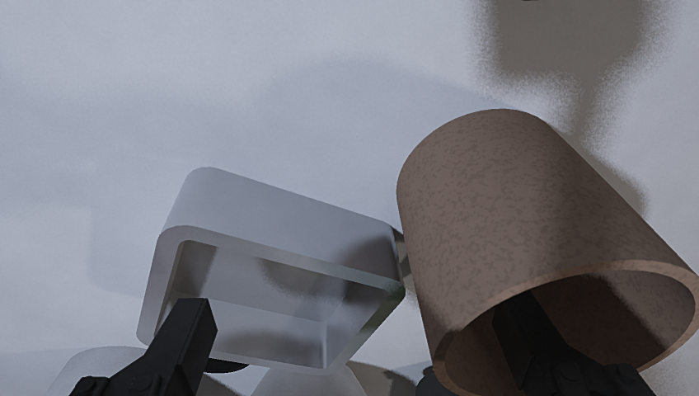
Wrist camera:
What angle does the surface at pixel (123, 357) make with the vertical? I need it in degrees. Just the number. 8
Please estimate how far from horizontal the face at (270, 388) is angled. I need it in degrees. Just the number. 65
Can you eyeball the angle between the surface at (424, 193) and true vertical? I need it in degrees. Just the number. 1
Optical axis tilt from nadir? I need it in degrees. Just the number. 40
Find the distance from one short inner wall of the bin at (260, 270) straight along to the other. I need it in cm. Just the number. 9
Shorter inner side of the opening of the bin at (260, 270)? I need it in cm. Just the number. 7
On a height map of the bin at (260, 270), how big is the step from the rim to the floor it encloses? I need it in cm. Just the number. 3
